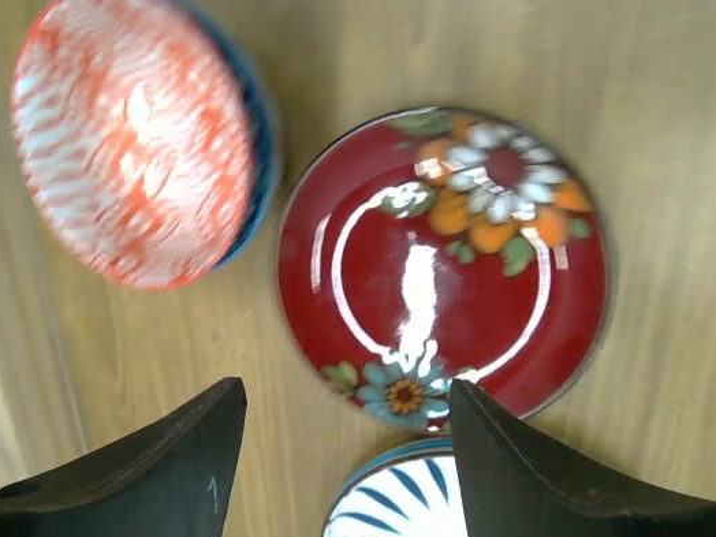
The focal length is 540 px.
Compute the lateral displacement of the blue-rimmed bowl at pixel (260, 105) from the center of the fingertips. In cm, please. A rough figure will do.
left by 4 cm
How much space is there between your fingertips and the red floral plate at pixel (442, 256)? In cm, please. A rough figure will do.
12 cm
The blue-rimmed bowl at pixel (260, 105) — how far ahead of the fingertips along the approach axis? In cm, please. A rough figure will do.
11 cm
